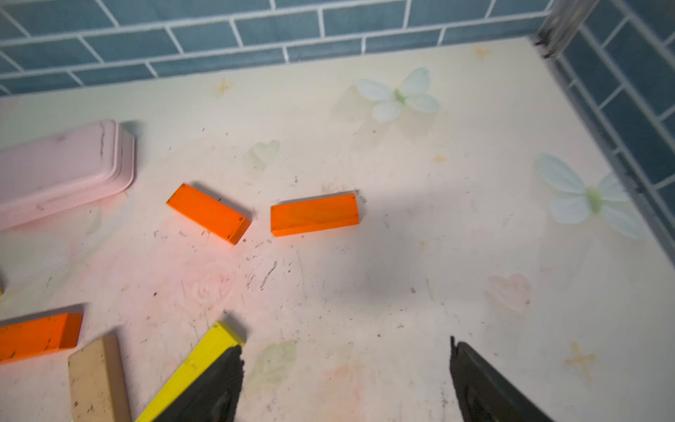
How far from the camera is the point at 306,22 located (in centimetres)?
34.1

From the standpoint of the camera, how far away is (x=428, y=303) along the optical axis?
0.22 m

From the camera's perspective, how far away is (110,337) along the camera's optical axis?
0.21m

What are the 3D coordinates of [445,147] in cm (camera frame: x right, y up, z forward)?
(12.7, 8.0, 28.6)

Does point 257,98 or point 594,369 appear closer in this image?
point 594,369

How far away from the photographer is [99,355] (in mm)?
204

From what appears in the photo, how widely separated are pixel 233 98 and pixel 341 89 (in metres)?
0.15

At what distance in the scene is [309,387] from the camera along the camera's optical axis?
195 millimetres

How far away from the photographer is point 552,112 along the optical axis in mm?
299

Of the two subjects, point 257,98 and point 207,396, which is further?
point 257,98

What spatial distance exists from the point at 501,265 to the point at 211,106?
40.4 cm

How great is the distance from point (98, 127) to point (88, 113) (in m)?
0.10

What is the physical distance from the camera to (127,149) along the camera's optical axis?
291mm

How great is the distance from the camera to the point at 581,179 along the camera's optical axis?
26.0 centimetres

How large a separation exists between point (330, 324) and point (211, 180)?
21.1cm

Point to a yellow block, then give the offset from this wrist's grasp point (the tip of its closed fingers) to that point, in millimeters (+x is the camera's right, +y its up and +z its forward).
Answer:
(189, 372), offset (-125, -67, 99)

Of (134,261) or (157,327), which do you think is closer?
(157,327)

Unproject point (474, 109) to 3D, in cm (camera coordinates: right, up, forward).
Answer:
(17.4, 13.3, 30.8)
